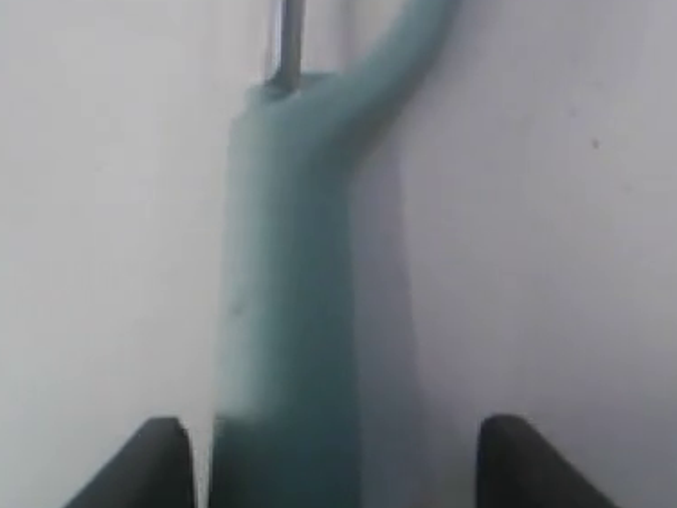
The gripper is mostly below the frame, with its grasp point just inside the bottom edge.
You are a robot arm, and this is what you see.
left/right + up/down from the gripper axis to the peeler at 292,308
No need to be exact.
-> left by 4 millimeters and up by 23 millimeters
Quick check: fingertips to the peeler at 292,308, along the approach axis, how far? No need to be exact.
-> 9 millimeters
